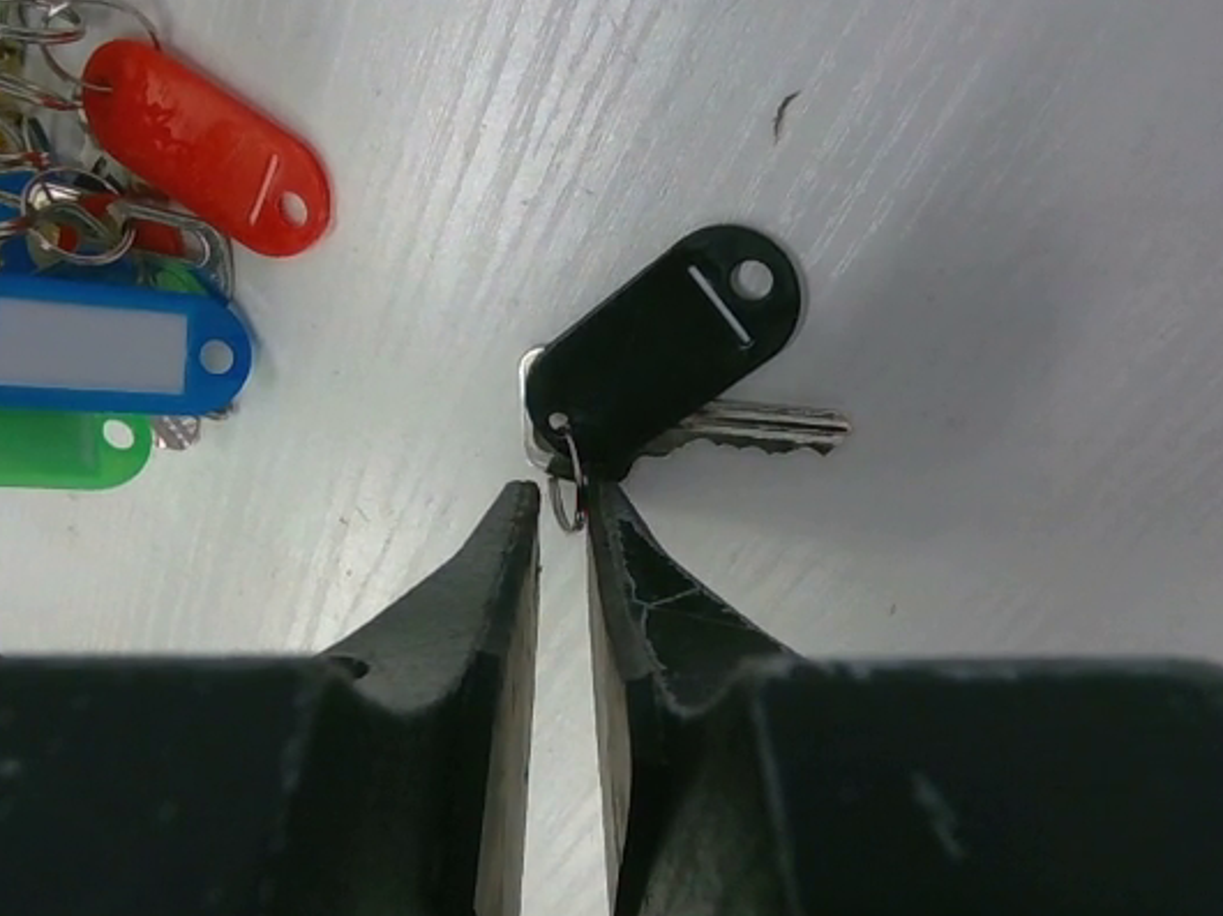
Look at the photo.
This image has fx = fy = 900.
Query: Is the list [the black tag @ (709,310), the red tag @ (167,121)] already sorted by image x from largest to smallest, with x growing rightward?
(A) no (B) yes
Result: (B) yes
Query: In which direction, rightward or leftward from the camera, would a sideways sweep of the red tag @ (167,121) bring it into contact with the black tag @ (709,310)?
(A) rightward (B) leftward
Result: (A) rightward
